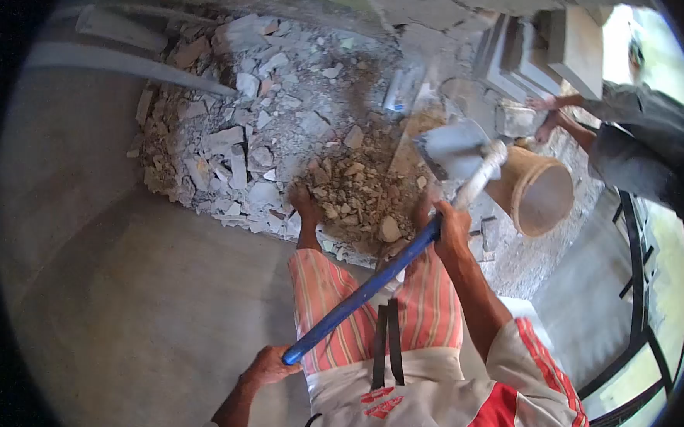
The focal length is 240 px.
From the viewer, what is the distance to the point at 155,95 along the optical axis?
2.546 feet

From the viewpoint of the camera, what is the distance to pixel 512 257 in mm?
1151

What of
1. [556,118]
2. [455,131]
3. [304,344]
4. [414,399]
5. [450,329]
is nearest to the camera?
[414,399]

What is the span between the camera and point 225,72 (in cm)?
81.5

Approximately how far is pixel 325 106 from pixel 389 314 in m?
0.813

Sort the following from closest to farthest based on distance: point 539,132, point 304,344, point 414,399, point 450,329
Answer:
point 414,399 < point 304,344 < point 450,329 < point 539,132

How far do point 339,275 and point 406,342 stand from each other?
310 millimetres

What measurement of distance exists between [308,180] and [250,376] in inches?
29.76

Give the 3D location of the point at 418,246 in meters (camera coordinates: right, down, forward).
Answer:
(0.142, 0.061, 0.423)

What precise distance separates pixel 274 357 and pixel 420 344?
32.1 cm

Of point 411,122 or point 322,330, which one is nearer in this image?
point 322,330

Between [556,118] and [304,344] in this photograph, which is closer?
[304,344]

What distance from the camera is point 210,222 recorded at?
41.20 inches

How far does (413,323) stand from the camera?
0.500m

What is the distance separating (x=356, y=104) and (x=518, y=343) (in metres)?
0.993

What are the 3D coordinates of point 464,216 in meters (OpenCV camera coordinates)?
(0.226, 0.006, 0.396)

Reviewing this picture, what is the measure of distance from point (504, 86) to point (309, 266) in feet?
2.887

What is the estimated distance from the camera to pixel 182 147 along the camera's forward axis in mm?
838

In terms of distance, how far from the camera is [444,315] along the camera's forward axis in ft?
1.611

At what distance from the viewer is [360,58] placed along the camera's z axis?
0.830 m

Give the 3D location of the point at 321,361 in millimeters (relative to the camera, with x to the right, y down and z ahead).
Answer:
(-50, 337, 463)

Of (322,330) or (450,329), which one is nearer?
(322,330)

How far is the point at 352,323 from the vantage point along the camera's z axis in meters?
0.530
